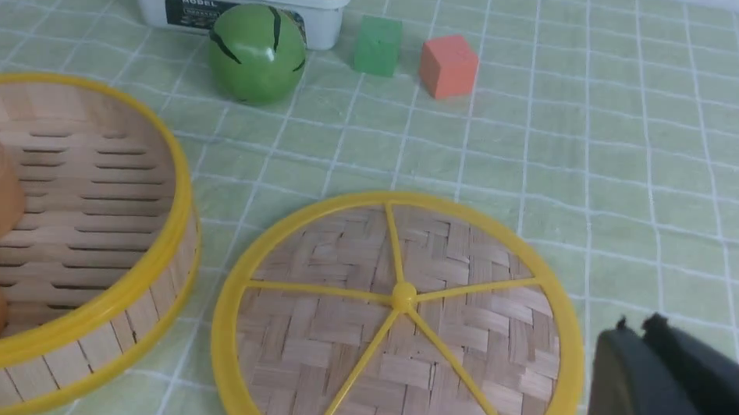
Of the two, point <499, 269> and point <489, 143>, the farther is point <489, 143>.
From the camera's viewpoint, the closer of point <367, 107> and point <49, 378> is point <49, 378>.
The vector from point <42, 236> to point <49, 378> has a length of 8.9 cm.
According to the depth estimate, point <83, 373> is 37.6 cm from the camera.
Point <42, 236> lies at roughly 40.6 cm from the camera.
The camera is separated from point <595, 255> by 49.7 cm.
